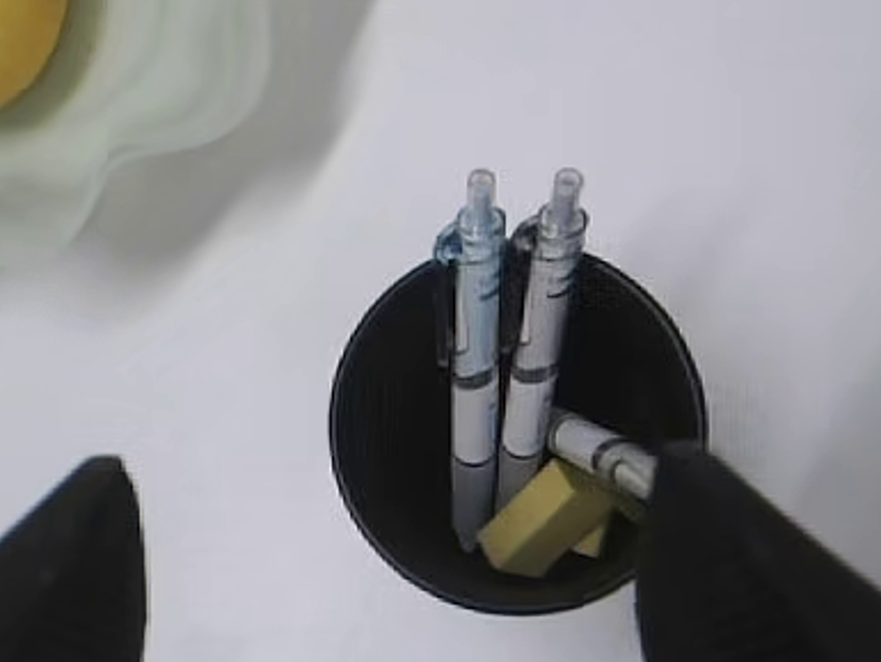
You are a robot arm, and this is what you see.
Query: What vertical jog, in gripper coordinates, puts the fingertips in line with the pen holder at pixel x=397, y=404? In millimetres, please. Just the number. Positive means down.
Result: 65
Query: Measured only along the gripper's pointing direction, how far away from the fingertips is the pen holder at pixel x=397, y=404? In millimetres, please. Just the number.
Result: 143
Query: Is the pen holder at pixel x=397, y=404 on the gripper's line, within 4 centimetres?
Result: no
